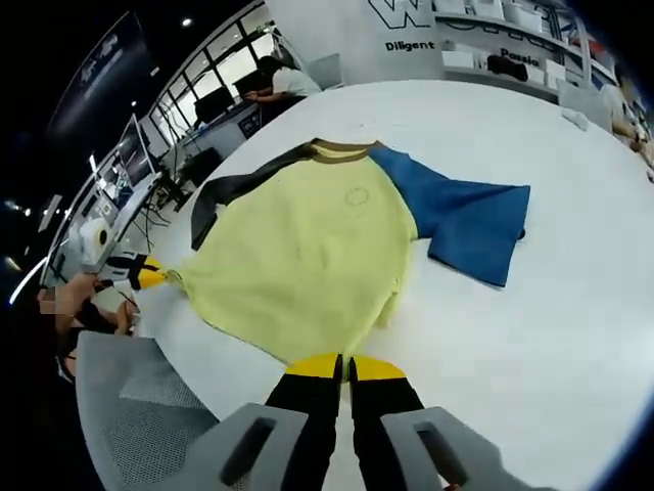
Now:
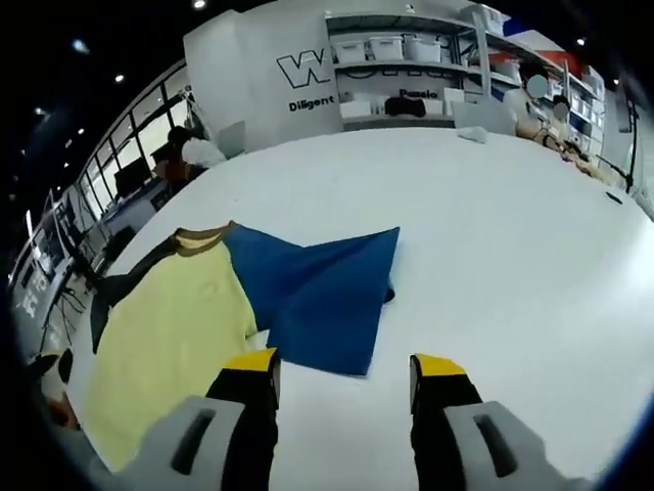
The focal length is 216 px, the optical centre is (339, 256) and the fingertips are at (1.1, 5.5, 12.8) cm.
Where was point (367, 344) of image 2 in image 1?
[506, 265]
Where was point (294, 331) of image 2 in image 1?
[455, 244]
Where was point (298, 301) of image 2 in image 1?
[458, 220]
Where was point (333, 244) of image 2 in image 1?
[476, 184]
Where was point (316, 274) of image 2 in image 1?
[470, 203]
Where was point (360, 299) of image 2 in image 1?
[504, 232]
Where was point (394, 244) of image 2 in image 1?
[527, 199]
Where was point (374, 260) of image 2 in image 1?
[512, 206]
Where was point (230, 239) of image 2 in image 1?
[378, 156]
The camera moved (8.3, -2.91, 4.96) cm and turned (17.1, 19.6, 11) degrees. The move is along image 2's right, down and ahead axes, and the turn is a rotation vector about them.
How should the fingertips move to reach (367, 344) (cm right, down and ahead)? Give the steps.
Match in image 1: (506, 265)
Lens distortion: too large to triangulate
Estimated depth ≈ 15.7 cm
Right of the camera ≈ 2.2 cm
Down from the camera ≈ 6.8 cm
Offset = (right, down, depth) - fingertips = (2.2, 6.8, 15.7) - (1.1, 5.5, 12.8) = (1.1, 1.3, 2.9) cm
If I closed now, would that point be between the fingertips? no
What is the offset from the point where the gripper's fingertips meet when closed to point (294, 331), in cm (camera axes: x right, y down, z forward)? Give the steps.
Match in image 1: (455, 244)
Lens distortion: too large to triangulate
Estimated depth ≈ 17.0 cm
Right of the camera ≈ -3.8 cm
Down from the camera ≈ 6.3 cm
Offset = (right, down, depth) - fingertips = (-3.8, 6.3, 17.0) - (1.1, 5.5, 12.8) = (-4.9, 0.8, 4.2) cm
If I closed now, would that point be between the fingertips? no
